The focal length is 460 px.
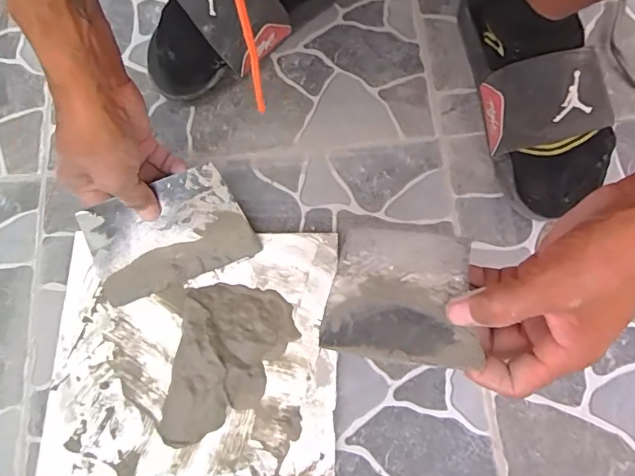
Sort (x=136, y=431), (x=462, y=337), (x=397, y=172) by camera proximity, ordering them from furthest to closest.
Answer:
(x=397, y=172)
(x=136, y=431)
(x=462, y=337)

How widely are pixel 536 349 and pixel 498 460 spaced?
17.7cm

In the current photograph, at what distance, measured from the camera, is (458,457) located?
0.385 m

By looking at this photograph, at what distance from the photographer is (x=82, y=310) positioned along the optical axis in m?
0.412

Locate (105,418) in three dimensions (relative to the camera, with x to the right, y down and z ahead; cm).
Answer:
(-18.0, 15.3, 38.7)

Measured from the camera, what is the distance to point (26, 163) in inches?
18.08

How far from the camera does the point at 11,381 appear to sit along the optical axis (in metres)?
0.402

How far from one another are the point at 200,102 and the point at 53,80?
0.589 feet

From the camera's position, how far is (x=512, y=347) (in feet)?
0.921

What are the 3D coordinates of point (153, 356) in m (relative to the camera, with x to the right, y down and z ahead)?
(-0.144, 0.104, 0.401)

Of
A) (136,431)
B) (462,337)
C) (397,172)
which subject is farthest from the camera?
(397,172)

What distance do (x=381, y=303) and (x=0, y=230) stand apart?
38.3cm

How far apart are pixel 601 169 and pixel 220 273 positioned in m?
0.361

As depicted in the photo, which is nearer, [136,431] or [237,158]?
[136,431]

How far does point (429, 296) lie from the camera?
0.274 metres

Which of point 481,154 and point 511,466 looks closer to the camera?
point 511,466

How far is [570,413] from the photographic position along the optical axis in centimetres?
39.2

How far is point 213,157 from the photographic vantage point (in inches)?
18.07

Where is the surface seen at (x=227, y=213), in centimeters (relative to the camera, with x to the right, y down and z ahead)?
(-8.1, -2.2, 41.1)

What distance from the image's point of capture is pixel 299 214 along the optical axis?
44.5 cm

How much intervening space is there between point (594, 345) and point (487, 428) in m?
0.186

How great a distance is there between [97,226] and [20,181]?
138 millimetres

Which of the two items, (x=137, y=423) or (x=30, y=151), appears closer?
(x=137, y=423)
